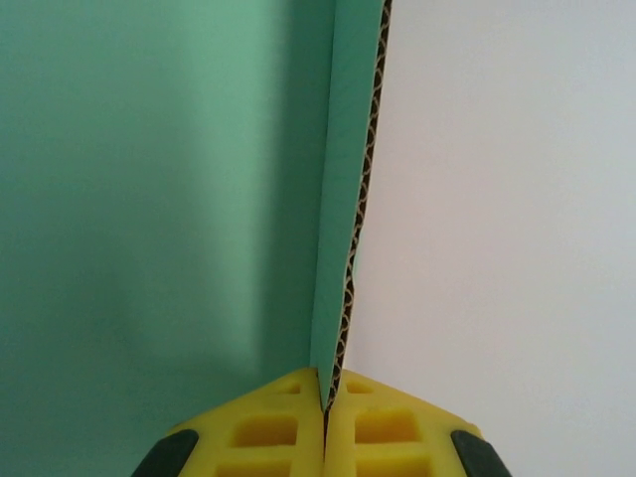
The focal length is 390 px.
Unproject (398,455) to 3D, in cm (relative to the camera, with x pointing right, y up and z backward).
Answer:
(1.2, -3.3, -5.8)

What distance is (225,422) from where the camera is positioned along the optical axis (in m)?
0.066

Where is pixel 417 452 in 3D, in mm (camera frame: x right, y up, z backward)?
(15, -33, -59)

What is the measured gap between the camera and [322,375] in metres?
0.079

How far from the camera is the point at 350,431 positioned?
0.065 m

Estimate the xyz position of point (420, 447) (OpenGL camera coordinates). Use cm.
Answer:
(1.6, -3.2, -5.9)

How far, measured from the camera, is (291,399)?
0.074 metres

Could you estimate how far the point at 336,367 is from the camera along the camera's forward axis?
0.072m

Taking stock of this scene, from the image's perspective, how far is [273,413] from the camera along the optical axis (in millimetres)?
70

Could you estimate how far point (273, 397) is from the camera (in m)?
0.075

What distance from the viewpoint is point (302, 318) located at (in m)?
0.104

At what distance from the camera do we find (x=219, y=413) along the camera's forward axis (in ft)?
0.225
